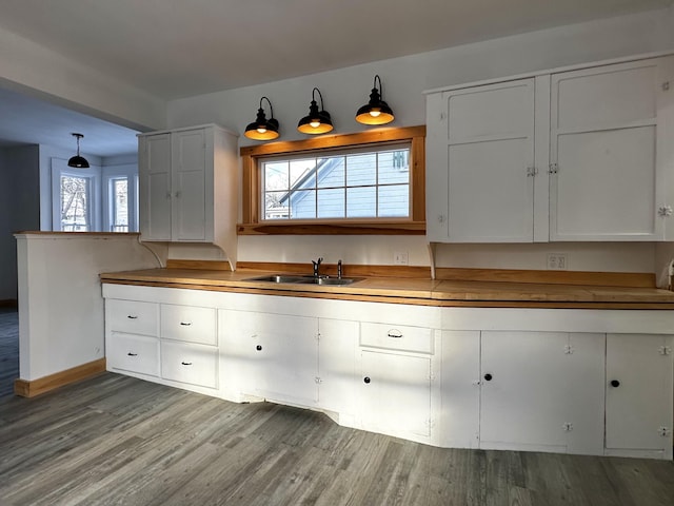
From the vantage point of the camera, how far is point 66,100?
290 cm

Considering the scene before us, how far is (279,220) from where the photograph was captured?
11.0ft

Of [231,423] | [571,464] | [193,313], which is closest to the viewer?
[571,464]

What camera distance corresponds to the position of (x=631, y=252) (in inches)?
91.3

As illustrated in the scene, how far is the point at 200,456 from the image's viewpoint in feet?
6.70

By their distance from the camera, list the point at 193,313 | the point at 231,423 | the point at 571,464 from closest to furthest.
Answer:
1. the point at 571,464
2. the point at 231,423
3. the point at 193,313

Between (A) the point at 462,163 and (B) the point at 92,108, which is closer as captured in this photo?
(A) the point at 462,163

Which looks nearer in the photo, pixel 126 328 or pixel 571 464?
pixel 571 464

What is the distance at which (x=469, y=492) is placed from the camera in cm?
176

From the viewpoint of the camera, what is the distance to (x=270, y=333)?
101 inches

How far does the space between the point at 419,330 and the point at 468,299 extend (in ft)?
1.05

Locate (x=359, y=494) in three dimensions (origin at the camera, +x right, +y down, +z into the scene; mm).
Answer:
(105, 1120, 1750)

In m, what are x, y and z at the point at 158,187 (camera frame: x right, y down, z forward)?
(-1.62, -0.60, 3.43)

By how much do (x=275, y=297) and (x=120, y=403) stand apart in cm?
136

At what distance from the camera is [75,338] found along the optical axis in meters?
3.08

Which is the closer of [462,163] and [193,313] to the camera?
[462,163]

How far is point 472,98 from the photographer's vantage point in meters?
2.33

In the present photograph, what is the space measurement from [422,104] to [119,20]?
207cm

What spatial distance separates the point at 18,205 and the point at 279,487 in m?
6.82

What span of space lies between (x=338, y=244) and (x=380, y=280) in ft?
1.93

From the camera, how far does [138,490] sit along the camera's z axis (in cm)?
177

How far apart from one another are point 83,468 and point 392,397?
1677mm

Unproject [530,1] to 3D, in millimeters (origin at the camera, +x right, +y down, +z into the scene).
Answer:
(1112, -1445, 2172)
